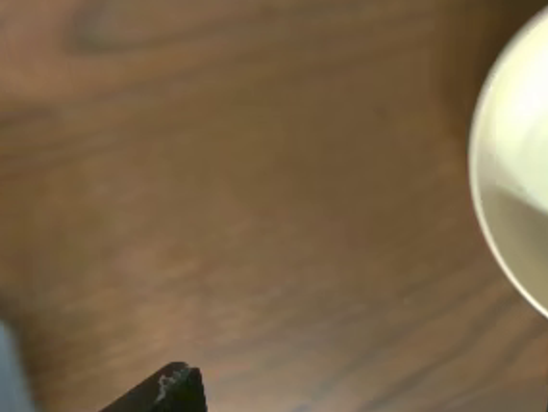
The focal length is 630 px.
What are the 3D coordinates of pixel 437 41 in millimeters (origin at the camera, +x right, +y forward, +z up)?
(90, 332, 91)

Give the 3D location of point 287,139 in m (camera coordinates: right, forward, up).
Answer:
(0.008, 0.345, 0.037)

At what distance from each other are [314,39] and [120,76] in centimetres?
11.1

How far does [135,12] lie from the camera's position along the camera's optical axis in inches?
14.31

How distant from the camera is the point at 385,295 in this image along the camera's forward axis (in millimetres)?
332

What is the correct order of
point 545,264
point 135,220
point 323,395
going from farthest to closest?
point 135,220, point 323,395, point 545,264

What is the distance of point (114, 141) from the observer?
362 millimetres

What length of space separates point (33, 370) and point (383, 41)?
26.3 cm

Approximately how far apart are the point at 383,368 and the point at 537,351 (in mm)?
82

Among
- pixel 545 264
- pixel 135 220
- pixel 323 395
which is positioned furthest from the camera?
pixel 135 220

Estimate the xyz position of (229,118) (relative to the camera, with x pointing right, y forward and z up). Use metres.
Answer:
(-0.023, 0.351, 0.049)

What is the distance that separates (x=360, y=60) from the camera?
1.113ft

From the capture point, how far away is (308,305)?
339mm

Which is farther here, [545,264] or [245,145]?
[245,145]

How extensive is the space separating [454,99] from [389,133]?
41mm

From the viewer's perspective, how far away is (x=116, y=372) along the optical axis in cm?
35.6

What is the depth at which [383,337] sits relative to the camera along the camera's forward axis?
1.086 feet

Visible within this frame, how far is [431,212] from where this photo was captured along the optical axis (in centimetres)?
32.9

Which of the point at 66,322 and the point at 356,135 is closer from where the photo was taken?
the point at 356,135

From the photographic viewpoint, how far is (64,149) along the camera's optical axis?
0.367 m

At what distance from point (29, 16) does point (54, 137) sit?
7.2cm

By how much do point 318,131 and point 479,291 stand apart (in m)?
0.123

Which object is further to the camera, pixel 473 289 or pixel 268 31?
pixel 268 31
